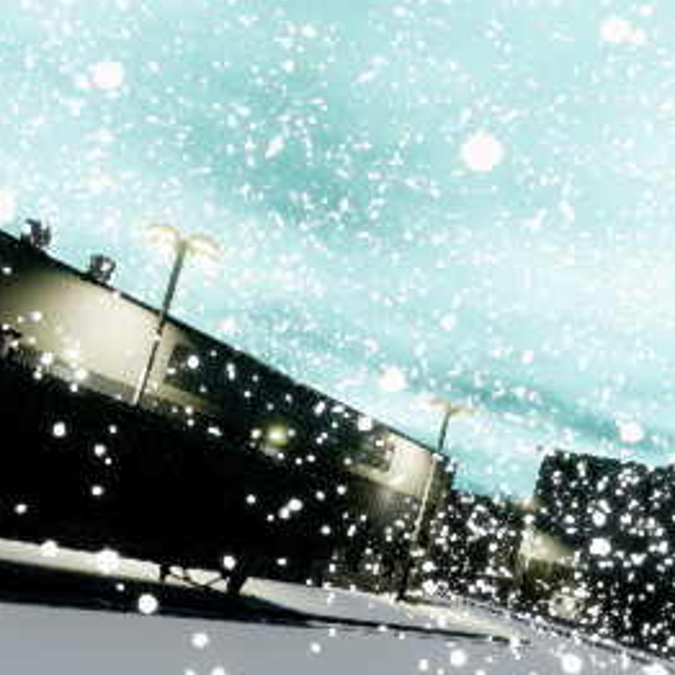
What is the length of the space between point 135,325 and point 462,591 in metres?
50.8

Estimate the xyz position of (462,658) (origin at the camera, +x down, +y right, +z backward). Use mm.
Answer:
(3318, 1257, -8170)

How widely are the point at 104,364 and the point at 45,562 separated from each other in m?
9.73

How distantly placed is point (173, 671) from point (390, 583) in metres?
31.5

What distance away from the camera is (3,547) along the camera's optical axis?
17.9 m

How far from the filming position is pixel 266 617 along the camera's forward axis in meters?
20.1

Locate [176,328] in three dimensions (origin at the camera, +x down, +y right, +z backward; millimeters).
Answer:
(-117, -5673, -28528)

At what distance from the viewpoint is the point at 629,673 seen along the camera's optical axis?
1463 inches

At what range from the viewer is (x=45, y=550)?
706 centimetres

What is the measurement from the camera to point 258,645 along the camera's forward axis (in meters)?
16.1

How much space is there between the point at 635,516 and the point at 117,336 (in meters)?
62.5

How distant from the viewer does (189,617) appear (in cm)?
1715

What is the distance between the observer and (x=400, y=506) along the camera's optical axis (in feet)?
138

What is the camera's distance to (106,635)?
12.9 m

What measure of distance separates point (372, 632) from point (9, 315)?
1402cm

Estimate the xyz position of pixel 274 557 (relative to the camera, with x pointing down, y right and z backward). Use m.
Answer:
(5.43, -1.57, -19.34)

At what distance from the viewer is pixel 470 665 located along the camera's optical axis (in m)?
22.5
